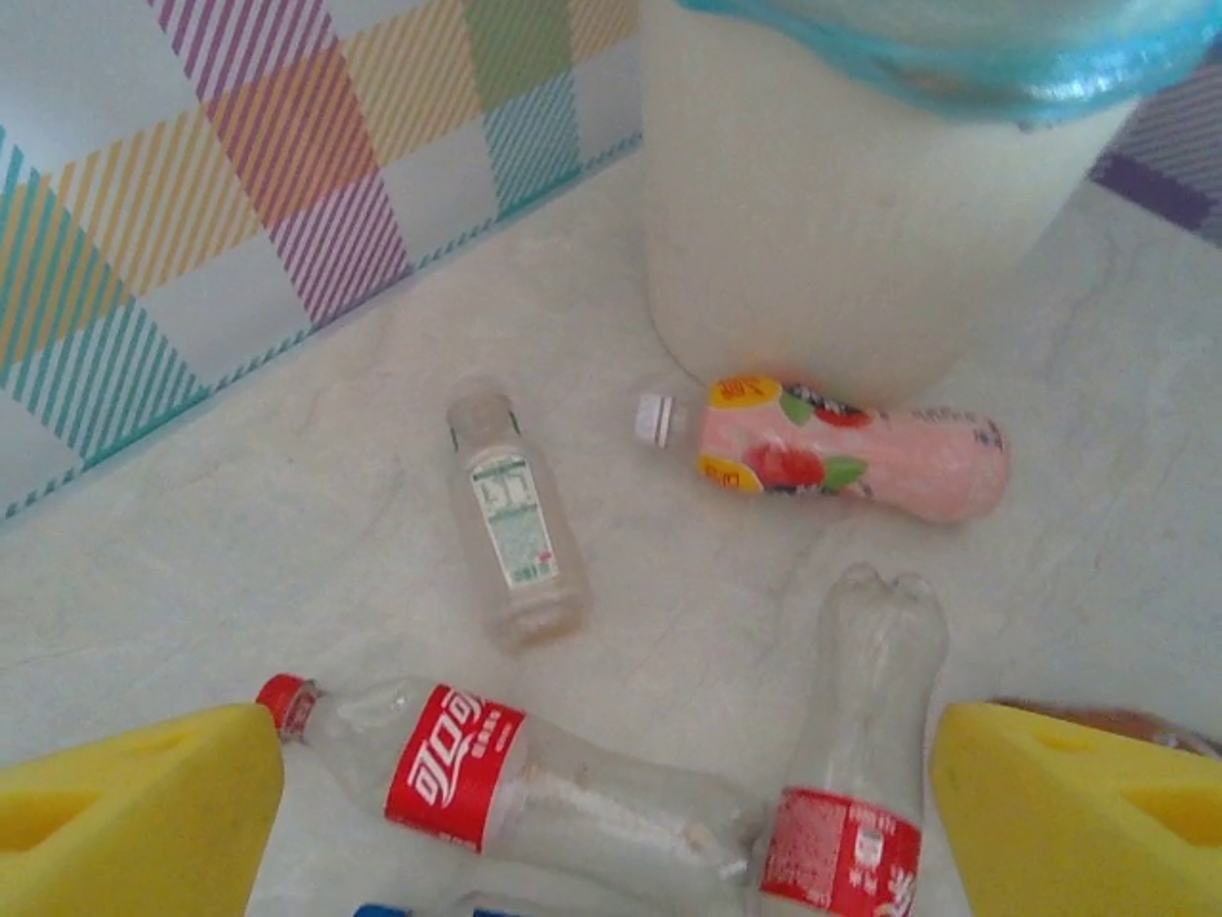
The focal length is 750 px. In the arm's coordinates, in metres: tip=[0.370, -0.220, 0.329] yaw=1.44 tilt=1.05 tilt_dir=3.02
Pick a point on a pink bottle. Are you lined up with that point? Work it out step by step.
Pink bottle: pixel (860, 461)
Going straight down, the gripper lands at: (616, 898)
Error right in the image ~ 0.138 m
Error up in the image ~ 0.207 m
Image right, in the arm's axes = (cos(yaw), sin(yaw)) = (cos(1.44), sin(1.44)) = (0.130, 0.991)
Image up, in the arm's axes = (-sin(yaw), cos(yaw)) = (-0.991, 0.130)
Move = error right * image right + error up * image up = 0.138 * (0.130, 0.991) + 0.207 * (-0.991, 0.130) = (-0.187, 0.164) m
New position = tip + move = (0.370, -0.220) + (-0.187, 0.164) = (0.183, -0.056) m
Distance to move = sqrt((-0.187)**2 + 0.164**2) = 0.249 m
Lined up (within 0.02 m)? 0.249 >= 0.02, so no
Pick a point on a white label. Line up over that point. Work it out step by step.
White label: pixel (516, 535)
Going straight down, the gripper lands at: (616, 898)
Error right in the image ~ -0.047 m
Error up in the image ~ 0.161 m
Image right, in the arm's axes = (cos(yaw), sin(yaw)) = (cos(1.44), sin(1.44)) = (0.130, 0.991)
Image up, in the arm's axes = (-sin(yaw), cos(yaw)) = (-0.991, 0.130)
Move = error right * image right + error up * image up = -0.047 * (0.130, 0.991) + 0.161 * (-0.991, 0.130) = (-0.166, -0.026) m
New position = tip + move = (0.370, -0.220) + (-0.166, -0.026) = (0.204, -0.246) m
Distance to move = sqrt((-0.166)**2 + (-0.026)**2) = 0.168 m
Lined up before the move (within 0.02 m)? 0.168 >= 0.02, so no
